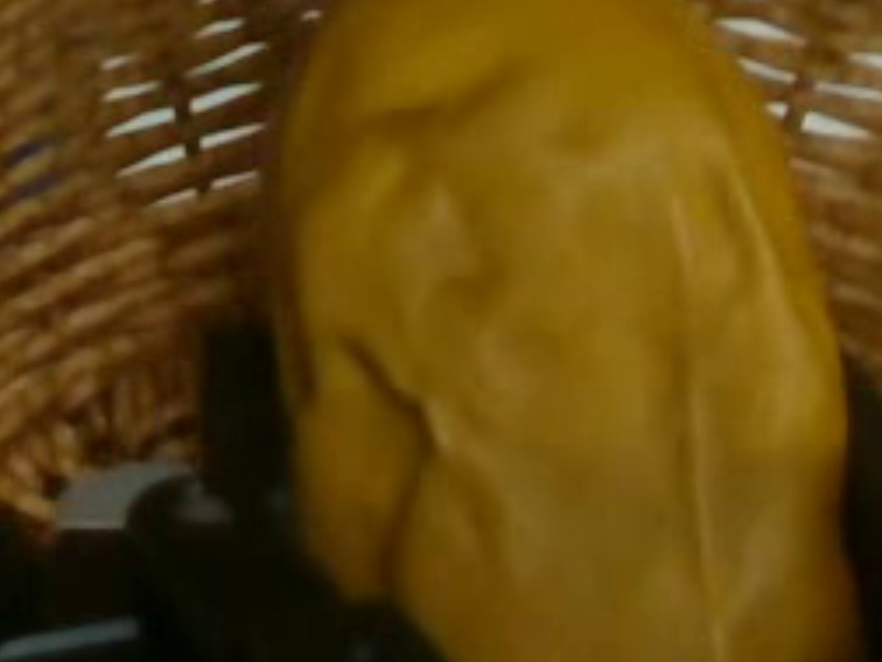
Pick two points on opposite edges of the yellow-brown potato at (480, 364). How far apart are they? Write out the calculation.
Actual size ≈ 4.1 cm
Edges: (280, 380), (839, 337)
Apparent size = √((839 − 280)² + (380 − 337)²) = 561 px
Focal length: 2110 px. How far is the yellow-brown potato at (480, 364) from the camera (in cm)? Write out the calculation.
Depth = focal length × actual size / apparent size = 2110 × 4.1 / 561 = 15.4 cm
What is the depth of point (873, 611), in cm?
14.7
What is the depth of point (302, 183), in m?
0.168
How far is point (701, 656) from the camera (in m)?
0.142
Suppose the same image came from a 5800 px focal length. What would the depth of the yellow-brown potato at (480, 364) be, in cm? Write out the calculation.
Depth = focal length × actual size / apparent size = 5800 × 4.1 / 561 = 42.4 cm
